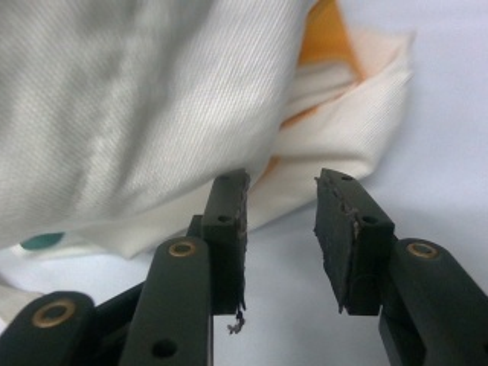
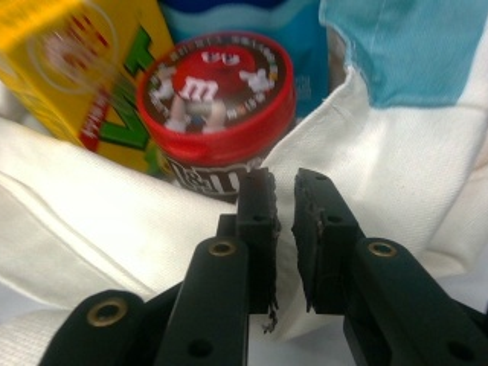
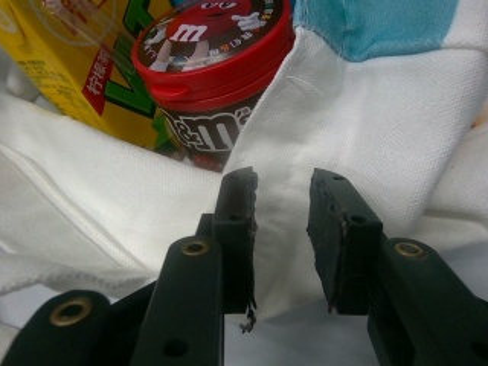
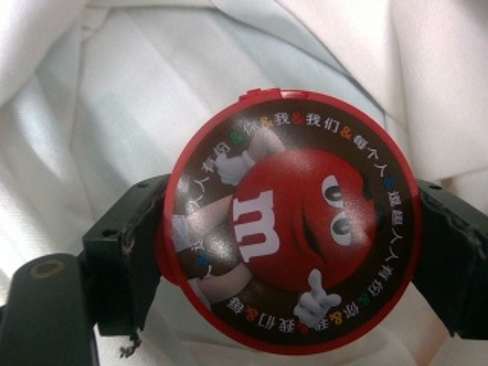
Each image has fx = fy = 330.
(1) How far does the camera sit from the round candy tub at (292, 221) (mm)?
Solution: About 83 mm.
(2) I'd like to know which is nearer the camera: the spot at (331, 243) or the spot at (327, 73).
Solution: The spot at (331, 243).
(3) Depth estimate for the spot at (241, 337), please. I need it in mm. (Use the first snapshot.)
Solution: About 136 mm.
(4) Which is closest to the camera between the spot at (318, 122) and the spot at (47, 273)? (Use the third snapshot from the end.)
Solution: The spot at (318, 122).
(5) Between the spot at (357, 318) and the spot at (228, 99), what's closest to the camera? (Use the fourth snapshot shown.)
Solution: The spot at (357, 318).
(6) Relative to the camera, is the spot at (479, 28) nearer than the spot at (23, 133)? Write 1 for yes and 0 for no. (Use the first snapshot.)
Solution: 0
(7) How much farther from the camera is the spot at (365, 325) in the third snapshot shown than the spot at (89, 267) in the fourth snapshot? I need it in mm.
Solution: 52 mm.
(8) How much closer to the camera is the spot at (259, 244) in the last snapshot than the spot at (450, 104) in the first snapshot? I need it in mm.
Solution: 80 mm.
